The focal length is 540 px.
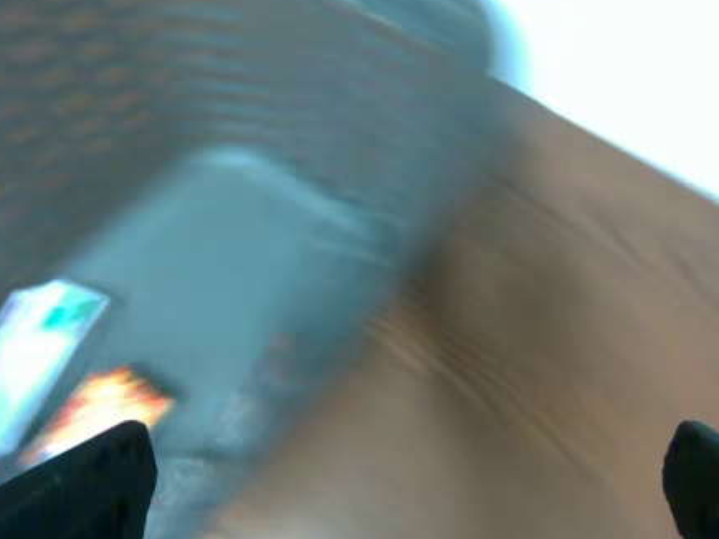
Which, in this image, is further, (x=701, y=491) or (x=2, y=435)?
(x=2, y=435)

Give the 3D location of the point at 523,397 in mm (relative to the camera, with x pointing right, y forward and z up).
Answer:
(145, 464, -113)

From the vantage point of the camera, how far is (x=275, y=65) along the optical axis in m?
0.438

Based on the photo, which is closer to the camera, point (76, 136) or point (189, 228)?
point (76, 136)

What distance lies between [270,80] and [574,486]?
42.4 centimetres

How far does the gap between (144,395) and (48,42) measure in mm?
253

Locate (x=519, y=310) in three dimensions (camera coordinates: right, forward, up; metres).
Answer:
(0.153, 0.501, -0.038)

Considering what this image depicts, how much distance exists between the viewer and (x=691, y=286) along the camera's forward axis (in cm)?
51.5

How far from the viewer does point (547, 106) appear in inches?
24.21

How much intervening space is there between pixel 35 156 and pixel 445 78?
28.2 cm

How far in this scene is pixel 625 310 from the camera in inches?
19.80

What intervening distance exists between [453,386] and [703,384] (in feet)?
0.774

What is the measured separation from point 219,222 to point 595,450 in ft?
1.267

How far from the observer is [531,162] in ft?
1.900

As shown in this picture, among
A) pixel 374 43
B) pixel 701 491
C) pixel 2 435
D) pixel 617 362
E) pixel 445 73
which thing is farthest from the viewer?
pixel 617 362

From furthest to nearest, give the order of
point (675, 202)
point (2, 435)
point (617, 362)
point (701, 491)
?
point (675, 202)
point (617, 362)
point (2, 435)
point (701, 491)

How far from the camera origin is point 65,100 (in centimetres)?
37.5

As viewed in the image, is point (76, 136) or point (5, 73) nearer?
point (5, 73)

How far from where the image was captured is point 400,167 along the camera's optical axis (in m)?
0.428

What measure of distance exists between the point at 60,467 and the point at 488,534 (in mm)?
408

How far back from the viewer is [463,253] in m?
0.527

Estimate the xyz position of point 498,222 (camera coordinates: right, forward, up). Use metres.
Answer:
(0.144, 0.544, 0.049)

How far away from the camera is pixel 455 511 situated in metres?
0.424
